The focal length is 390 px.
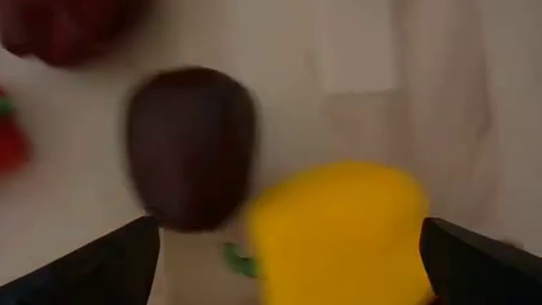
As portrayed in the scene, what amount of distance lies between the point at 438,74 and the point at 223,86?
5.42 inches

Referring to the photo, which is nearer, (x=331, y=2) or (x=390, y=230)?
(x=390, y=230)

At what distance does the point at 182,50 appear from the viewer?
235mm

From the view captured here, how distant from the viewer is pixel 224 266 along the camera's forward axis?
0.728 ft

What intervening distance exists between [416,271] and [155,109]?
13.3cm

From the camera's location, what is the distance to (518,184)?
0.753ft

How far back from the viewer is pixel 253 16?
238 millimetres

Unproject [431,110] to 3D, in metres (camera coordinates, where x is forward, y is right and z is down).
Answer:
(0.234, 0.096, -0.025)

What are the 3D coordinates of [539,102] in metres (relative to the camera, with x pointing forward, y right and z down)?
(0.235, 0.162, -0.030)

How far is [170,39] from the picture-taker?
0.236 metres

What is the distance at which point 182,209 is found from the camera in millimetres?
172

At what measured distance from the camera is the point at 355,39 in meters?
0.237

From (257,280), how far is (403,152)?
0.115 m

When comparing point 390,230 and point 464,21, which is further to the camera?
point 464,21

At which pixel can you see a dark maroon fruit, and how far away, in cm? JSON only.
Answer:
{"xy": [190, 143], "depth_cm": 16.8}

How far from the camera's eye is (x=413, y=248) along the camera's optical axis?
0.522 feet

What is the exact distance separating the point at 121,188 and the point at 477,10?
0.242m

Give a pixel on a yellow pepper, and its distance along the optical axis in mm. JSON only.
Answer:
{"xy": [336, 255], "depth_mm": 154}

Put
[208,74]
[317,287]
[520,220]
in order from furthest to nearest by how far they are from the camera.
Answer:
[520,220]
[208,74]
[317,287]
